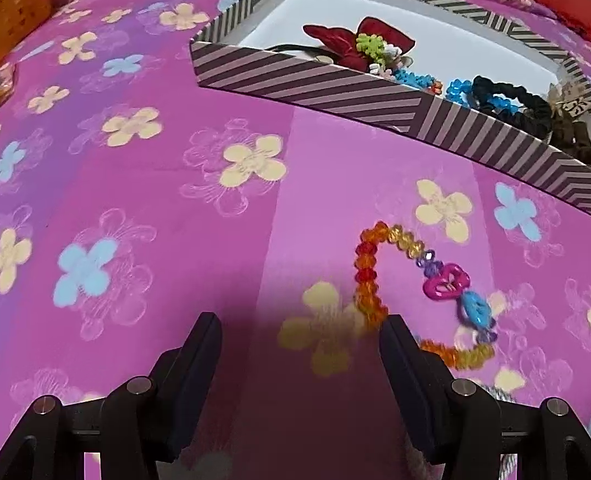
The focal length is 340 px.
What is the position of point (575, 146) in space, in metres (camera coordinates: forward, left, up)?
(0.191, -0.220, 0.074)

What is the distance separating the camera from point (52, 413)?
0.196 ft

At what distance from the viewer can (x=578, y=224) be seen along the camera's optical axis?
0.17m

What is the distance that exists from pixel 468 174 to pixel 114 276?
204 millimetres

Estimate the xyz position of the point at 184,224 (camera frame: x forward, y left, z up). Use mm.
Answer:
(160, 54, 8)

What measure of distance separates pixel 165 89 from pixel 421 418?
241 mm

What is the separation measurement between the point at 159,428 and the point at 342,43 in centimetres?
23.9

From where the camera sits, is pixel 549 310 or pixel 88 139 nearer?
pixel 549 310

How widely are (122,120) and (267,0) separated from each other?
178 millimetres

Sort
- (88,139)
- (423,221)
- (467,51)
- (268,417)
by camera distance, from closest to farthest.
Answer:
(268,417) < (423,221) < (88,139) < (467,51)

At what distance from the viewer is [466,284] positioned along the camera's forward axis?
0.475 feet

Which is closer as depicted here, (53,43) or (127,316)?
(127,316)

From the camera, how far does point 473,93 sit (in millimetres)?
205

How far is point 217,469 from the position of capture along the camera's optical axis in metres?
0.11

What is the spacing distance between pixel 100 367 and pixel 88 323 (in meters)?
0.02

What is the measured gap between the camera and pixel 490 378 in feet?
0.42

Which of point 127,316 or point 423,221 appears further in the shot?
point 423,221

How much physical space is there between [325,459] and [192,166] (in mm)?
158

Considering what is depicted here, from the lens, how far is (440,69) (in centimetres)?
23.9

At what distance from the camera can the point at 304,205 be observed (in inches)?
6.60

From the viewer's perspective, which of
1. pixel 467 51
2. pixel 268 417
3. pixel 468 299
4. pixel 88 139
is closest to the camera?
pixel 268 417

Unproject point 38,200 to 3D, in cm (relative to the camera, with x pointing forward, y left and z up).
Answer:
(16.4, 15.8, 2.5)

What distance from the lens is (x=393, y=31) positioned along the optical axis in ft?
0.72
